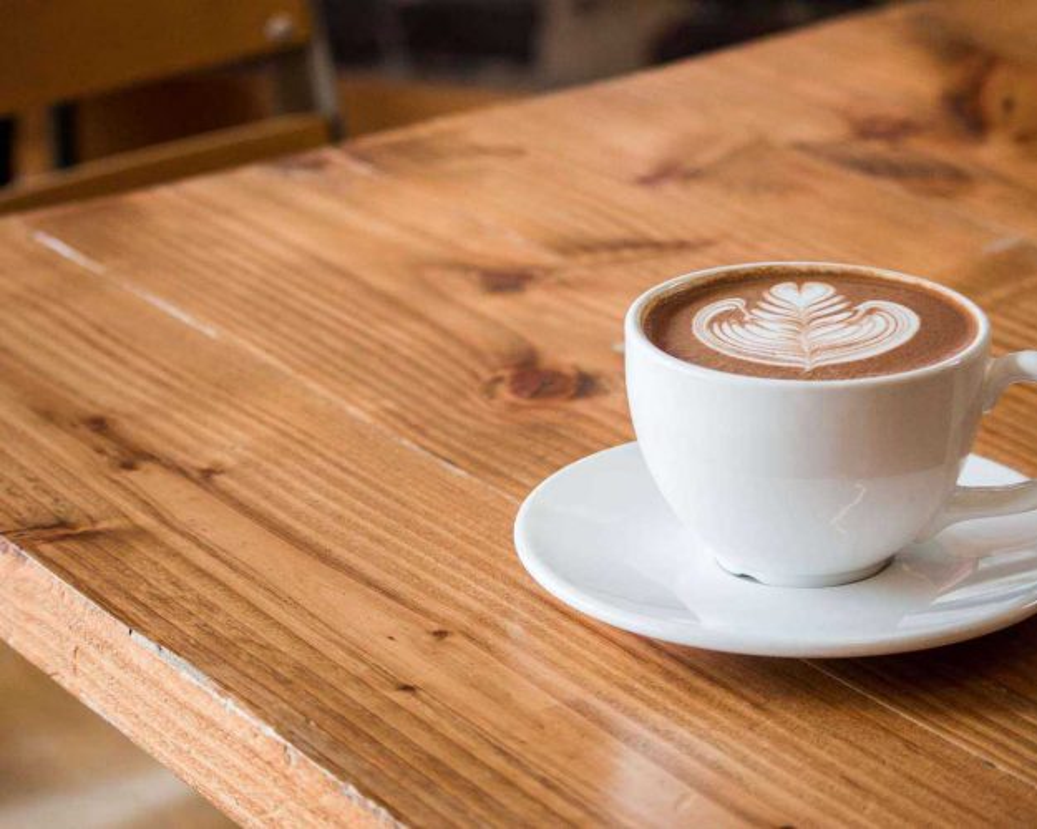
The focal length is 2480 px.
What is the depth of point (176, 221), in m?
0.958
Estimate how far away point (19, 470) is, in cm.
73.5
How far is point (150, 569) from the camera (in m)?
0.672
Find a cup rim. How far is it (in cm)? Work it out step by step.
Location: (807, 383)
Opposite edges: (624, 320), (989, 334)
Size in pixels = sqrt((989 - 624)^2 + (334 - 320)^2) = 365 px
Real size ≈ 9.5 cm
Depth = focal length * real size / size in pixels = 2480 * 9.5 / 365 = 64.5 cm
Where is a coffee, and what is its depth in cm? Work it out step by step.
Location: (808, 324)
Opposite edges: (642, 320), (974, 327)
Size in pixels = sqrt((974 - 642)^2 + (327 - 320)^2) = 332 px
Real size ≈ 8.7 cm
Depth = focal length * real size / size in pixels = 2480 * 8.7 / 332 = 65.0 cm
